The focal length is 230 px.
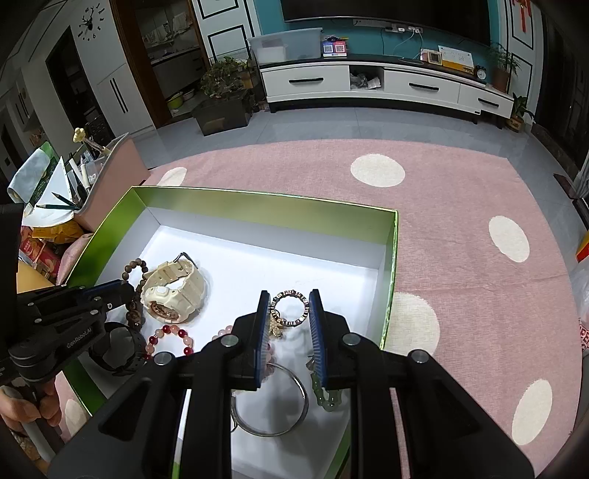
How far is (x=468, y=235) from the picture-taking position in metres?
0.19

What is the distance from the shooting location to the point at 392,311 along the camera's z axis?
0.16m

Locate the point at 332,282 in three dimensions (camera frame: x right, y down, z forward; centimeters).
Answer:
(3.4, 3.6, 18.5)

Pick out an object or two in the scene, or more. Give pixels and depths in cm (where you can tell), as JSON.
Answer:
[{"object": "black watch", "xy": [117, 346], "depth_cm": 16.7}, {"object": "gold ring", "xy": [291, 308]}, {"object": "silver bangle", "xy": [270, 398]}]

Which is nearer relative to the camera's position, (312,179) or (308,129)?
(312,179)

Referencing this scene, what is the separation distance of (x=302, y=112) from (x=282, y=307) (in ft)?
5.20

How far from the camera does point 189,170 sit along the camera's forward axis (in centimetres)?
34.0

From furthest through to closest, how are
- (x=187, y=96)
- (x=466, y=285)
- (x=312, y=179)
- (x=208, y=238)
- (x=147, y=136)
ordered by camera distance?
(x=187, y=96)
(x=147, y=136)
(x=312, y=179)
(x=208, y=238)
(x=466, y=285)

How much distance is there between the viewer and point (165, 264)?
199 millimetres

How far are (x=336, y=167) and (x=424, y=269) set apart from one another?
17.2 centimetres

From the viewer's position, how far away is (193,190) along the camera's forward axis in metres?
0.18

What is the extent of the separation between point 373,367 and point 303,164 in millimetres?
272

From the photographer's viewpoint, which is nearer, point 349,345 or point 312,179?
point 349,345

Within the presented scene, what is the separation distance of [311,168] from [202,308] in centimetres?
21.3

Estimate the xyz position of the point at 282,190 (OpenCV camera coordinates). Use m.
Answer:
(-0.011, -0.059, 0.272)

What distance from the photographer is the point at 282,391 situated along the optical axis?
13.7 cm

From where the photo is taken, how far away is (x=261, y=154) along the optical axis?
0.32m

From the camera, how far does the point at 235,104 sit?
4.330 feet
